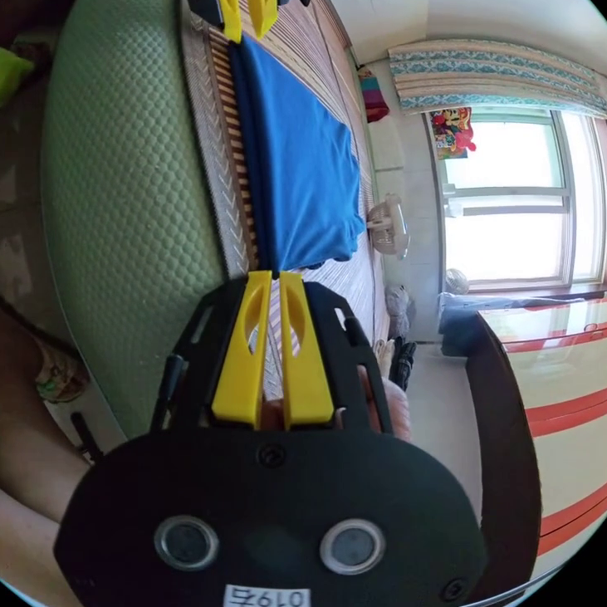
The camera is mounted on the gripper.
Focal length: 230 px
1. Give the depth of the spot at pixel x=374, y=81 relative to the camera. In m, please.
About 1.460 m
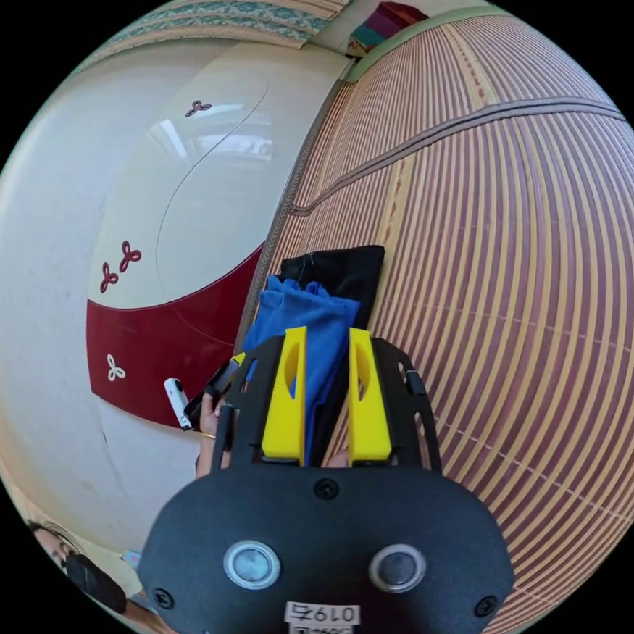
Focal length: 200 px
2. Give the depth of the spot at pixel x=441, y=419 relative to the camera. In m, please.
About 0.145 m
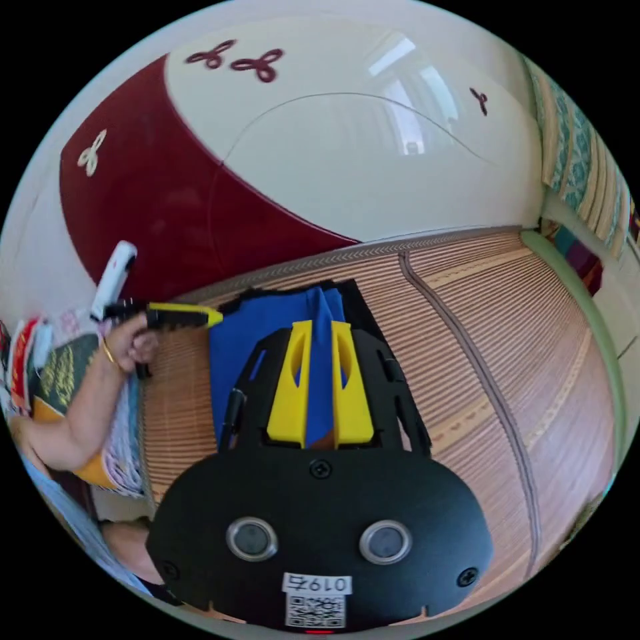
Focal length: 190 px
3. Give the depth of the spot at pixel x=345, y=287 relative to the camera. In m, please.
About 0.428 m
